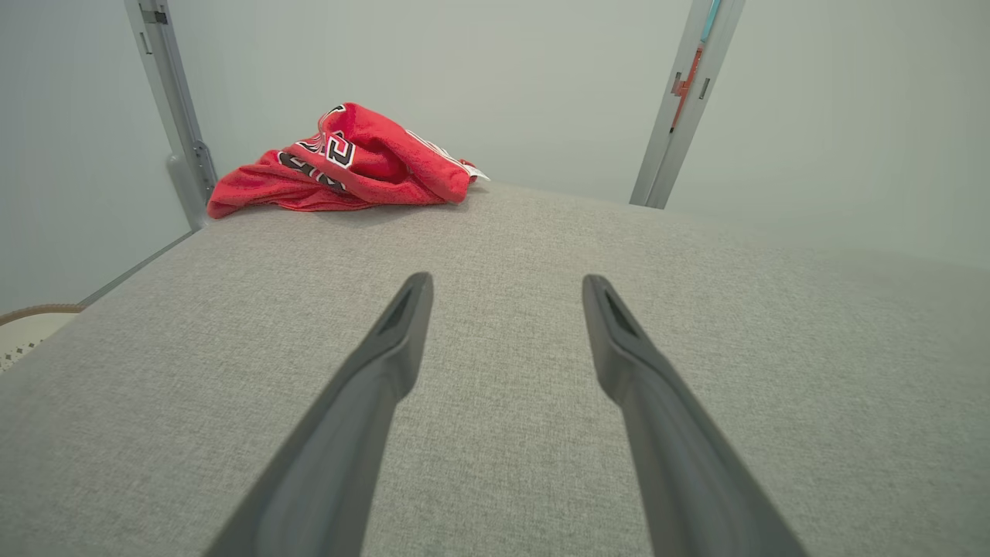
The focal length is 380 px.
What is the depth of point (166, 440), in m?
0.184
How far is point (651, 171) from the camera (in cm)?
74.2
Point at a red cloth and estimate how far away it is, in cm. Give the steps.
Position in the image: (366, 165)
Edges: (339, 106), (346, 210)
Apparent size = √((346 - 339)² + (210 - 106)²) = 104 px
Physical size ≈ 9.8 cm
Distance from the camera = focal length · physical size / apparent size = 380 · 9.8 / 104 = 35.8 cm
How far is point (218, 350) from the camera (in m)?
0.227
